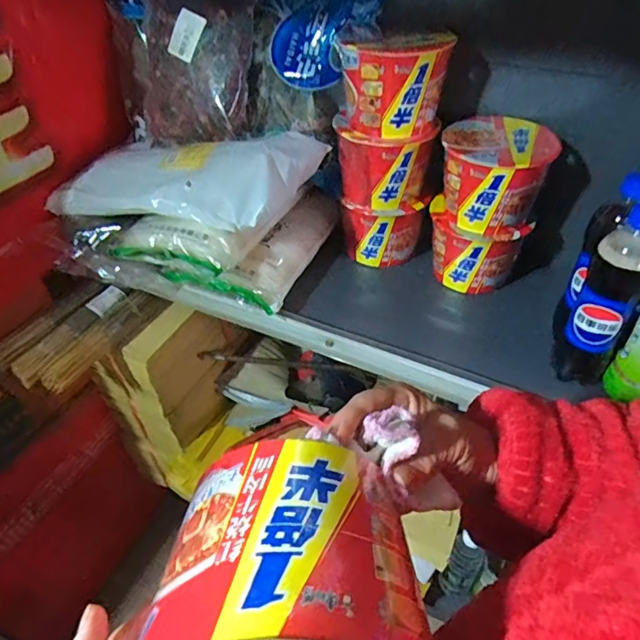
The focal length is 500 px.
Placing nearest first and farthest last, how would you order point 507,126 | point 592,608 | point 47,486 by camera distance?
point 592,608 → point 507,126 → point 47,486

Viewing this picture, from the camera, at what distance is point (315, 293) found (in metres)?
0.729

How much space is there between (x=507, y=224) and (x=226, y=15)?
48.5 cm

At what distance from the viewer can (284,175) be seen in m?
0.659

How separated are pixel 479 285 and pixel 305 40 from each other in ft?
1.399

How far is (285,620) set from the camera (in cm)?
18.1

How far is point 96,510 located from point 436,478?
1.005m

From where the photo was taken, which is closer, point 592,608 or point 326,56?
point 592,608

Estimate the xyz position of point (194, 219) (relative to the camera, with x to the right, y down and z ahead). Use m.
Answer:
(-0.168, -0.135, 0.676)

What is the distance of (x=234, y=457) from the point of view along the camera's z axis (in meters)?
0.265

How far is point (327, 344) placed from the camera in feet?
2.318

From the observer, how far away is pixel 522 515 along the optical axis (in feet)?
1.026

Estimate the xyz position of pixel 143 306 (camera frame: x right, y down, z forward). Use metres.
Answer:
(-0.300, -0.023, 0.861)

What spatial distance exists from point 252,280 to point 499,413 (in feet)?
1.417

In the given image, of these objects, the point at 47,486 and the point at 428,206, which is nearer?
the point at 428,206

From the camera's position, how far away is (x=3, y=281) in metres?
0.786

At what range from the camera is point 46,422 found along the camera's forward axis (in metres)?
0.952

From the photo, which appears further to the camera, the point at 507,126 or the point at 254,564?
the point at 507,126

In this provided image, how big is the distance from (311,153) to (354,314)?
233mm

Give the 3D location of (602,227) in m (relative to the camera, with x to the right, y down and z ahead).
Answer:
(0.324, -0.106, 0.573)

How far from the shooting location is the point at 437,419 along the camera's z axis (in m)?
0.305

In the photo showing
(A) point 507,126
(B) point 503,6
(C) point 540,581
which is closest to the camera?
(C) point 540,581

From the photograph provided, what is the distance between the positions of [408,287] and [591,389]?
0.947 ft
